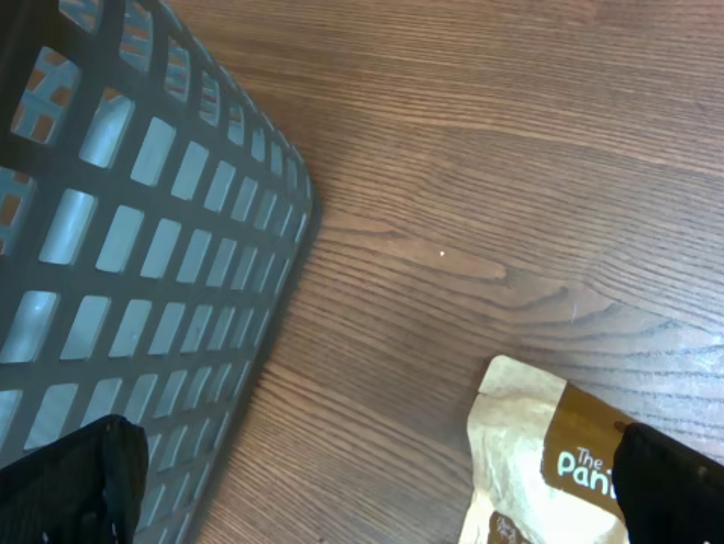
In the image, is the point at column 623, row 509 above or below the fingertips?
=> The point at column 623, row 509 appears below the fingertips in the image.
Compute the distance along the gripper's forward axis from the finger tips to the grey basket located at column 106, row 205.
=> Looks like 98mm.
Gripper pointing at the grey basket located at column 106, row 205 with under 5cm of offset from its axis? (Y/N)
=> N.
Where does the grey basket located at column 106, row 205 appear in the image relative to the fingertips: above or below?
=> The grey basket located at column 106, row 205 appears above the fingertips in the image.
